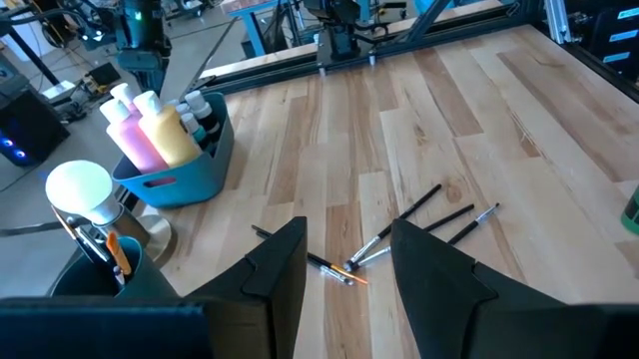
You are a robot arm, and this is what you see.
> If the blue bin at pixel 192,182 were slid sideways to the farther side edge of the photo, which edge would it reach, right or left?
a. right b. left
a
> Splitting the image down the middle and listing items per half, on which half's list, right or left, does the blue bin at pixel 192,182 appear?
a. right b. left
b
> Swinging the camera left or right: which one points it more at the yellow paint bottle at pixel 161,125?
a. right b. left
b
